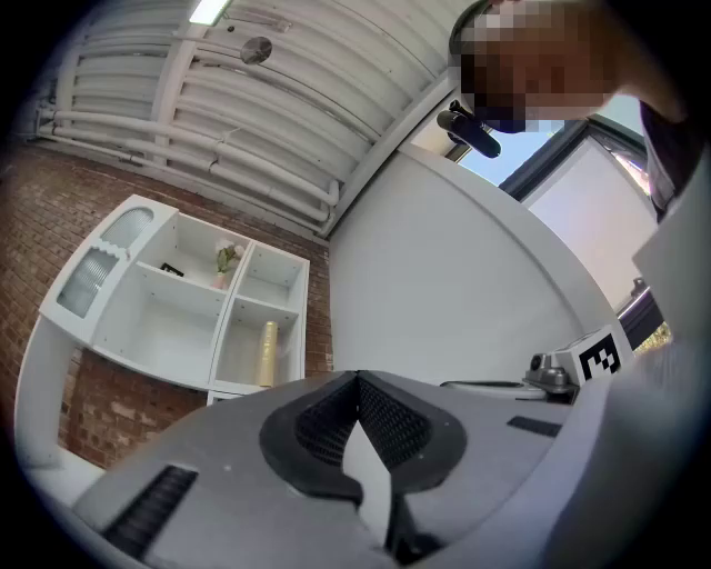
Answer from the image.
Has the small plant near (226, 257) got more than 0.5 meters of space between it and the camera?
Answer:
Yep.
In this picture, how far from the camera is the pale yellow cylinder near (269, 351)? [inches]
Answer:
Close to 20.8 inches.
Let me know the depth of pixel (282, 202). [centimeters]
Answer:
Depth: 120.4 centimeters.
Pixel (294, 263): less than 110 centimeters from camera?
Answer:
Yep.
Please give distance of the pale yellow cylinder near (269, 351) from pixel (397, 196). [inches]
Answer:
Estimated: 43.3 inches.
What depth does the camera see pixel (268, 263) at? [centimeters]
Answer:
Depth: 81.0 centimeters.
